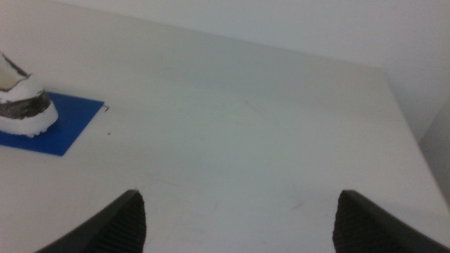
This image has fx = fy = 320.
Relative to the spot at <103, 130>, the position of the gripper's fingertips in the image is lower.
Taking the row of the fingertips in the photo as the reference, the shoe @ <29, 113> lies above it.
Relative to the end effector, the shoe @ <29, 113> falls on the left.
